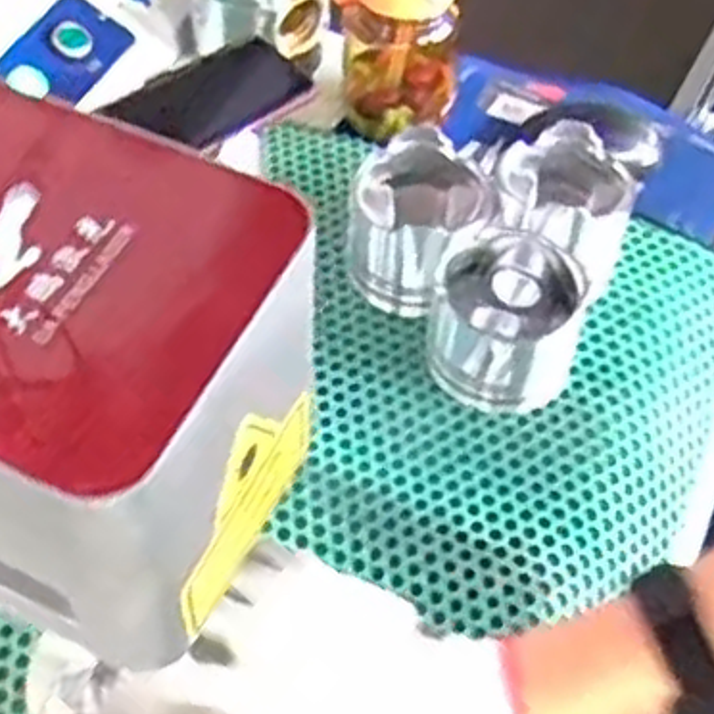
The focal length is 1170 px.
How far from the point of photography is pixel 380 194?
2.533 ft

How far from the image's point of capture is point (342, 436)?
736 mm

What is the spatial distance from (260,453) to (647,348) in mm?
534

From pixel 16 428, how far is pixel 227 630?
0.763ft

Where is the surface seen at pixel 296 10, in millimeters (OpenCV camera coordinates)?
(-48, -275, 913)

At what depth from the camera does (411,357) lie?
772 millimetres

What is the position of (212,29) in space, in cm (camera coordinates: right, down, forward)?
(-11.7, -26.5, 93.3)

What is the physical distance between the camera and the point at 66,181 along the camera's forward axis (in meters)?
0.298

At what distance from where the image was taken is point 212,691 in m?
0.451

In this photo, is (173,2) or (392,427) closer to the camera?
(392,427)

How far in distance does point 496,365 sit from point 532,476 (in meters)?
0.075

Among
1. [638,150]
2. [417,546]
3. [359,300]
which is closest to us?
[417,546]

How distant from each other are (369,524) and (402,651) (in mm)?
205

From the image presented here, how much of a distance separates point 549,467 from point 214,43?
447 millimetres

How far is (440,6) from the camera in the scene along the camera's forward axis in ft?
2.720

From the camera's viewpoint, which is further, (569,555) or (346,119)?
(346,119)

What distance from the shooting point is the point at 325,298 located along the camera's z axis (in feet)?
2.646

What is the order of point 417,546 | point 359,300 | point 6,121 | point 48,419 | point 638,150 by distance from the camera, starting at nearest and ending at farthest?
point 48,419, point 6,121, point 417,546, point 359,300, point 638,150

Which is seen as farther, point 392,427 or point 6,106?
point 392,427

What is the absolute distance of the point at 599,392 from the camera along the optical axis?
0.771 metres

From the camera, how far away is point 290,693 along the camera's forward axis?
45.9 centimetres

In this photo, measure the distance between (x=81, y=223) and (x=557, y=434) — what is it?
50.3 cm

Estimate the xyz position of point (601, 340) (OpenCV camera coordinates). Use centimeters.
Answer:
(16.6, -1.1, 79.3)
